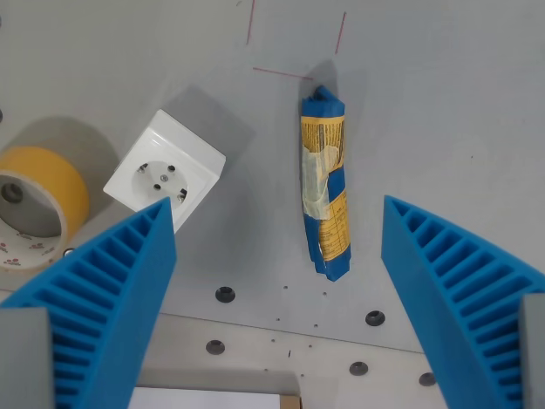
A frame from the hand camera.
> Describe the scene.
A gripper with two blue ribbed fingers is above a grey surface with dark bolts or holes and a few red lines. Between the fingers' reach lies a narrow blue and yellow package, with a white power socket and a roll of yellow tape to the left. Part of a white object with a brown end shows at the bottom edge.
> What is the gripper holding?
Nothing
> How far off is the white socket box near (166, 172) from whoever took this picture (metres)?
0.391 m
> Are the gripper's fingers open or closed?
The gripper's fingers are open.
